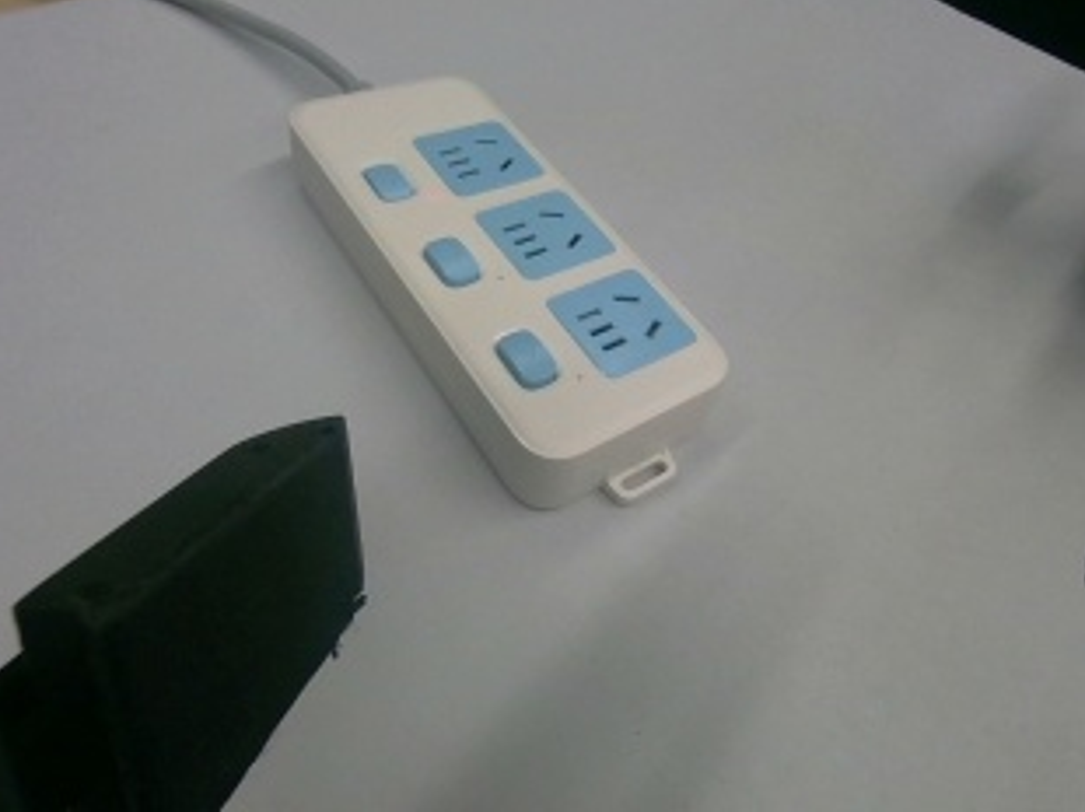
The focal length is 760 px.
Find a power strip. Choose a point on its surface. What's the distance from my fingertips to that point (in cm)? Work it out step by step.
Where the fingertips would meet: at (719, 442), depth ≈ 11.4 cm
Power strip: at (575, 365), depth ≈ 21.3 cm
Ahead = object depth − fingertip depth = 21.3 − 11.4 = 9.9 cm
Right of the fingertips ≈ -3.2 cm
Down from the fingertips ≈ -1.5 cm
Straight-line distance = √(ahead² + right² + down²) = √(9.9² + (-3.2)² + (-1.5)²) = 10.5 cm
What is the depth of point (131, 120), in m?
0.276
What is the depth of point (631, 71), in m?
0.370
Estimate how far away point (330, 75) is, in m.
0.296
